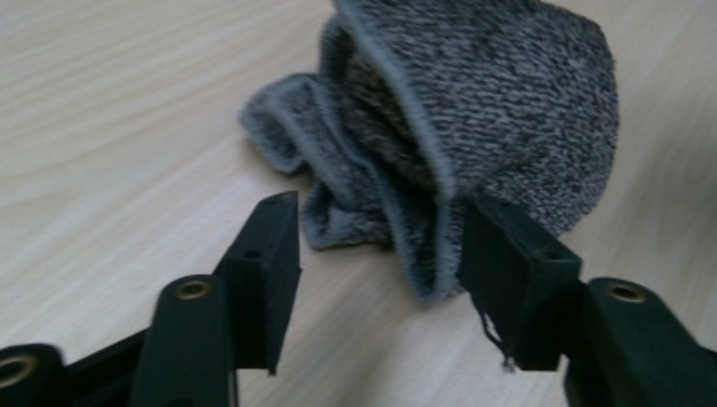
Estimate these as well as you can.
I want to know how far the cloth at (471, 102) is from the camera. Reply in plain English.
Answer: The cloth at (471, 102) sits 0.12 m from the camera.
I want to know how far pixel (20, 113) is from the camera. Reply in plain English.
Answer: Pixel (20, 113) sits 0.15 m from the camera.
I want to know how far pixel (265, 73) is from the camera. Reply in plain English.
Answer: Pixel (265, 73) sits 0.19 m from the camera.
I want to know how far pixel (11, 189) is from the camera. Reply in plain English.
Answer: Pixel (11, 189) sits 0.13 m from the camera.
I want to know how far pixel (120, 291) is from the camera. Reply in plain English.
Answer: Pixel (120, 291) sits 0.12 m from the camera.
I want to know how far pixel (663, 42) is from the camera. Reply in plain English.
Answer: Pixel (663, 42) sits 0.28 m from the camera.
